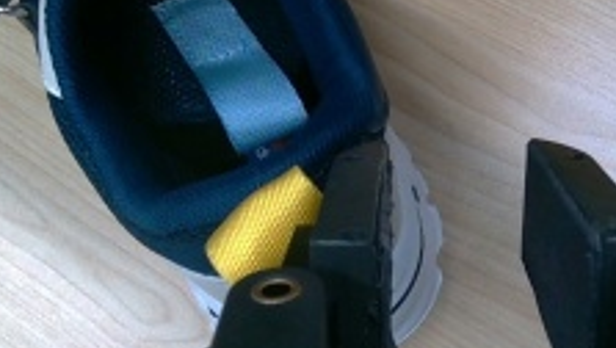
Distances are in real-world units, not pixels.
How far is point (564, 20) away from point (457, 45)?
roughly 43 millimeters
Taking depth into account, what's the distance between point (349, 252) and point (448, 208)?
roughly 137 millimeters
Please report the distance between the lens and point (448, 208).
roughly 206 millimeters
